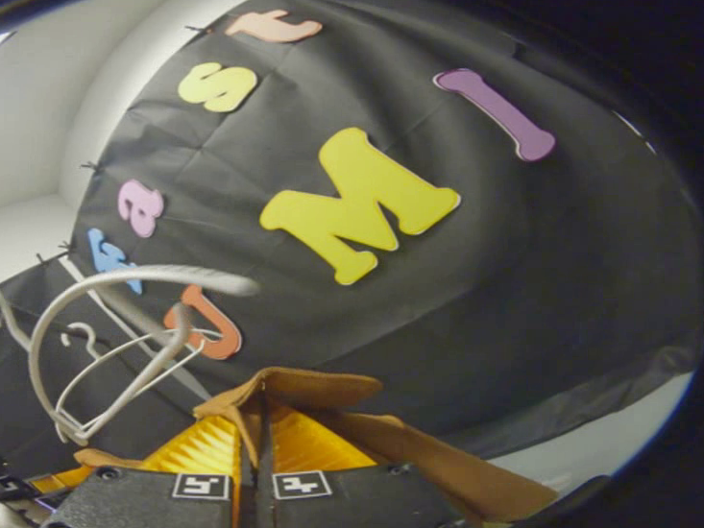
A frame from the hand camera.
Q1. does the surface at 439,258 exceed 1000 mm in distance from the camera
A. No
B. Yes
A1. A

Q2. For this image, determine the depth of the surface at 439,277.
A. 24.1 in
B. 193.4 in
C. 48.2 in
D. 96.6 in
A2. A

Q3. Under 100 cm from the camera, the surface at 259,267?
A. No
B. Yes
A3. B

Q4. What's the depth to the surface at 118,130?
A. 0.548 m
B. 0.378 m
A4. A

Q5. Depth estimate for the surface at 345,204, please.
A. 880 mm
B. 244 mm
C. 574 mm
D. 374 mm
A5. C

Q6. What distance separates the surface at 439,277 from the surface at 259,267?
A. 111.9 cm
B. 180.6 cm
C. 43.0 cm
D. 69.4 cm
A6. C

